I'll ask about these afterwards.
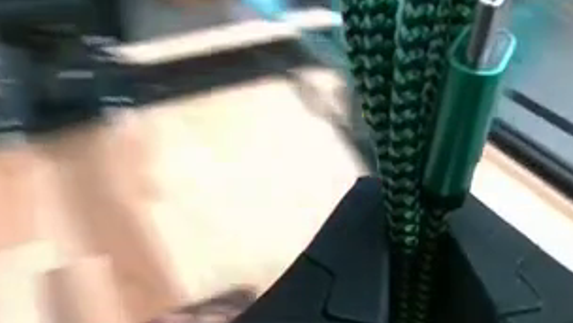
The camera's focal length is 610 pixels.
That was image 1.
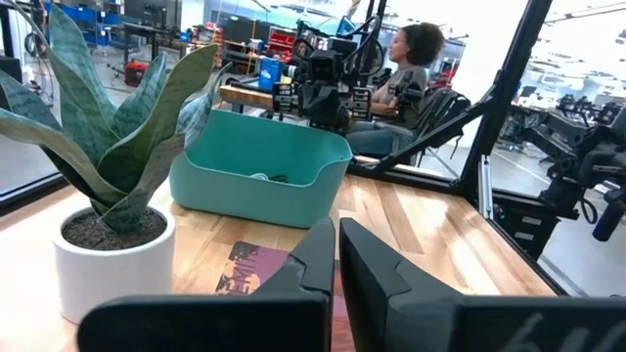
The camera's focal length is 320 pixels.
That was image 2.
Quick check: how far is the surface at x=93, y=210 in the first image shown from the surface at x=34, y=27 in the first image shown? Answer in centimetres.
I get 19.9 centimetres.

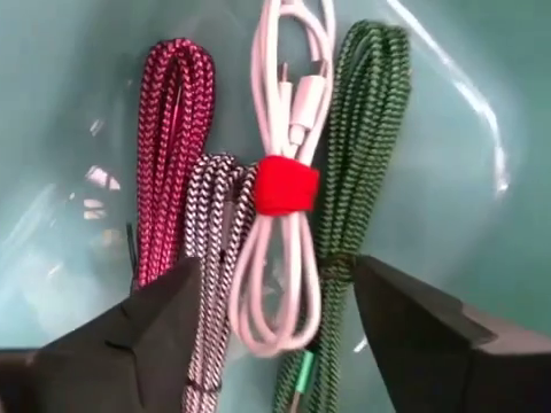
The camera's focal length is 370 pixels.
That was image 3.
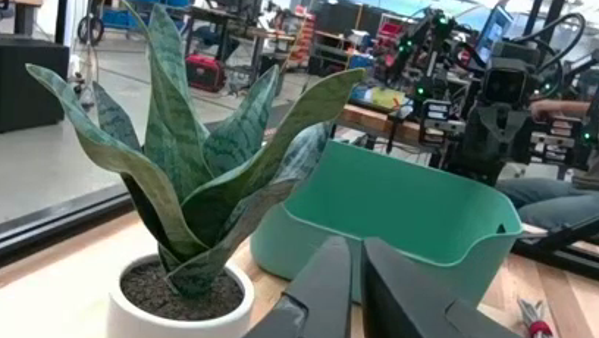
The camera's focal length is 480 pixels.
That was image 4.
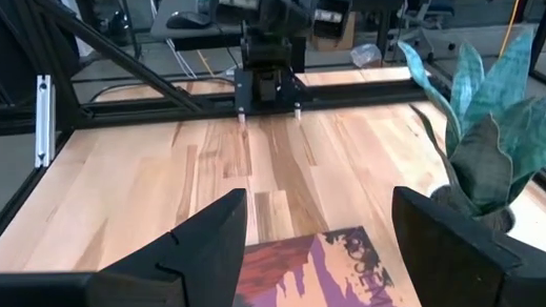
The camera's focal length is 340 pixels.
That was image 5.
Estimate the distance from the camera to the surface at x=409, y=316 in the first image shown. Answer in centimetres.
9.0 centimetres.

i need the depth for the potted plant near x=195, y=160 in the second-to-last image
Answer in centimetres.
The camera is 29.5 centimetres from the potted plant near x=195, y=160 in the second-to-last image.

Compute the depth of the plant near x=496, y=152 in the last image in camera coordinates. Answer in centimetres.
Close to 23.6 centimetres.

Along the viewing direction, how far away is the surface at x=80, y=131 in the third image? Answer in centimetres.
Close to 12.4 centimetres.

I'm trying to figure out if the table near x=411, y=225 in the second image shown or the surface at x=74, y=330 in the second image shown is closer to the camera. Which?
It's the surface at x=74, y=330 in the second image shown.

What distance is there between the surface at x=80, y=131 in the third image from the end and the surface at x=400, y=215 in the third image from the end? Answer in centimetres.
~12.6 centimetres

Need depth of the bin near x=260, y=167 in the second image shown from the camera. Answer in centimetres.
61.5 centimetres from the camera.

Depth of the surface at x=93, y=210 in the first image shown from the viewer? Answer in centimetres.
Looks like 53.1 centimetres.

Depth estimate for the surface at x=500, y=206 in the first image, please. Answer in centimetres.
Roughly 50.2 centimetres.

